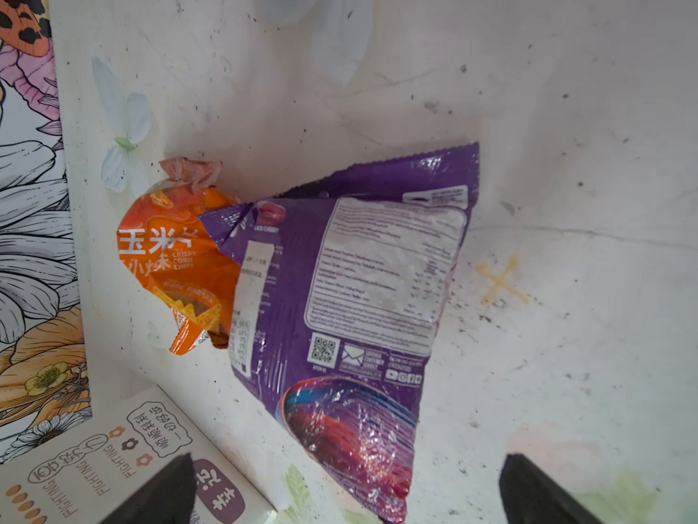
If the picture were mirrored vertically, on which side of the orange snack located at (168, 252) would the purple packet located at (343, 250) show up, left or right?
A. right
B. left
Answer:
A.
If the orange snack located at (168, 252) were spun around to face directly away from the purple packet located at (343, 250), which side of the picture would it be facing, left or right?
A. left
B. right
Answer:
A.
